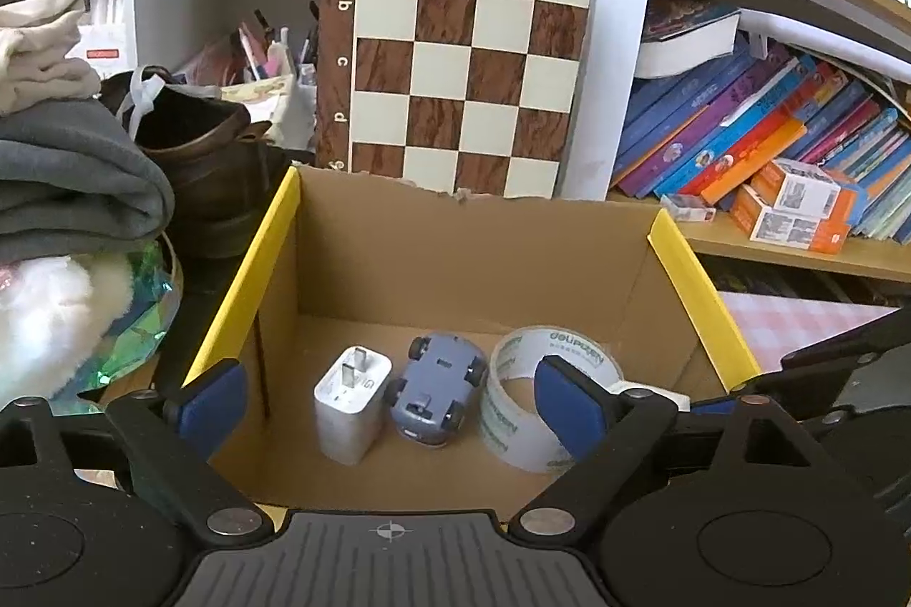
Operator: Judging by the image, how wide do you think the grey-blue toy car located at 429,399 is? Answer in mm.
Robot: 40 mm
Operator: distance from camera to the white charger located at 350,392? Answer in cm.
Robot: 26 cm
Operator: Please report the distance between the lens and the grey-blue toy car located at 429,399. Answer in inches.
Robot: 11 in
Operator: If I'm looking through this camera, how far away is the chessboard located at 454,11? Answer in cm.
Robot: 26 cm
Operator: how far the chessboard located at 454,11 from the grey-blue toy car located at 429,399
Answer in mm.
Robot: 205 mm
